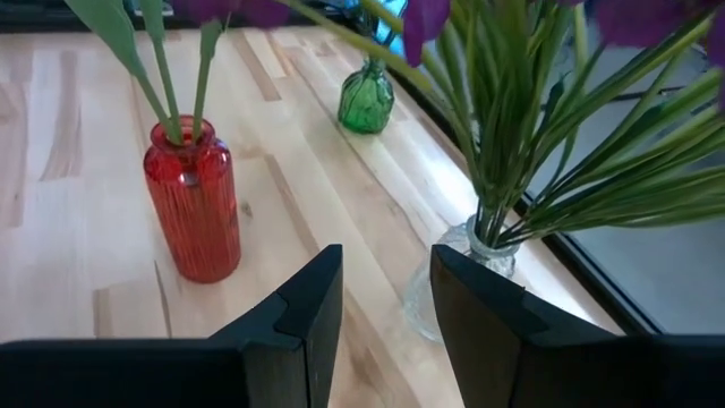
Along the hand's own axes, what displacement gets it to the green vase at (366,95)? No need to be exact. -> 0.00 meters to the left, 0.02 meters up, 0.35 meters forward
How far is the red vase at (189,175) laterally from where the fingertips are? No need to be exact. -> 0.11 meters to the left
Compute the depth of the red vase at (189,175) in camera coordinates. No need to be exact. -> 0.22 meters
